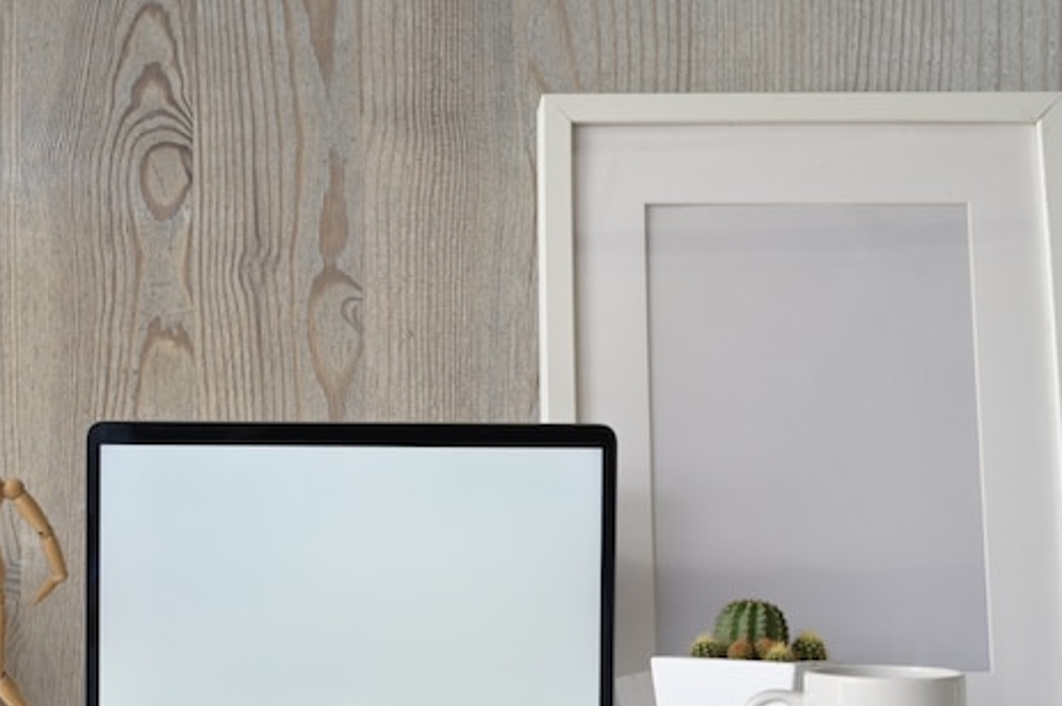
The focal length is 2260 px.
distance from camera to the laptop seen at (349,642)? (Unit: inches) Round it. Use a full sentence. From where the picture was taken, the laptop seen at (349,642) is about 52 inches away.
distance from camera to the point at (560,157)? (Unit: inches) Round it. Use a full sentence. From where the picture was taken, the point at (560,157) is about 55 inches away.
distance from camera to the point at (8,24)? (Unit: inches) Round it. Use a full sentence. From where the picture was taken, the point at (8,24) is about 56 inches away.
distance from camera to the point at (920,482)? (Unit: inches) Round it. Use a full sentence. From where the picture was taken, the point at (920,482) is about 55 inches away.
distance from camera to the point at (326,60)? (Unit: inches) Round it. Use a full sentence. From where the picture was taken, the point at (326,60) is about 56 inches away.
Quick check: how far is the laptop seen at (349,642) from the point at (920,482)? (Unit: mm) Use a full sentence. Measured point to point, the laptop seen at (349,642) and the point at (920,482) are 373 millimetres apart.
